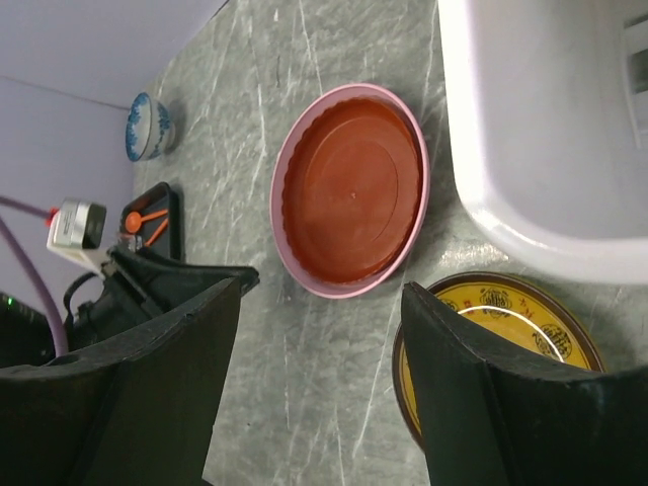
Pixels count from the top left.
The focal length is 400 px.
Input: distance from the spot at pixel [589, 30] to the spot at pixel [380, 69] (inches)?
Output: about 7.6 inches
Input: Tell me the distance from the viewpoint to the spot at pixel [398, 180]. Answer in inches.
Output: about 13.7 inches
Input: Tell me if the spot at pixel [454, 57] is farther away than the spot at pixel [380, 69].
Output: no
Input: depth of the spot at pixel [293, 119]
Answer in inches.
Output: about 18.4 inches
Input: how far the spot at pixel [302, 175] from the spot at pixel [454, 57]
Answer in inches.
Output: about 12.0 inches
